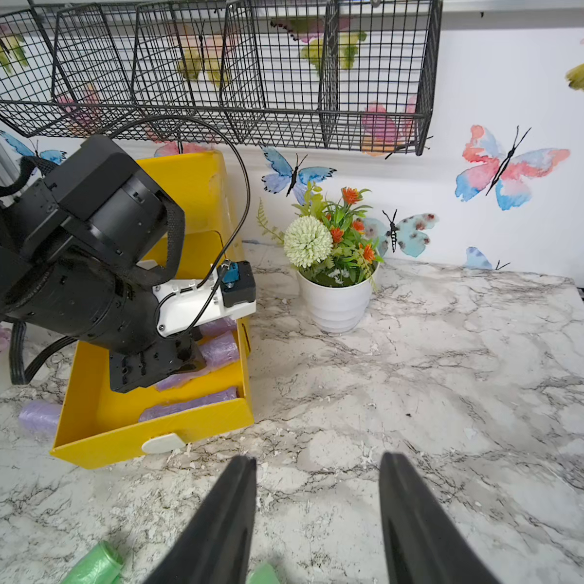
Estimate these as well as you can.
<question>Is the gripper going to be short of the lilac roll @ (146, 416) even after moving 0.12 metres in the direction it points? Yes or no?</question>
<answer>Yes</answer>
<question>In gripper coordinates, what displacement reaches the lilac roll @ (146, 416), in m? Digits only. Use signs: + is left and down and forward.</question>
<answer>[0.175, 0.178, 0.189]</answer>
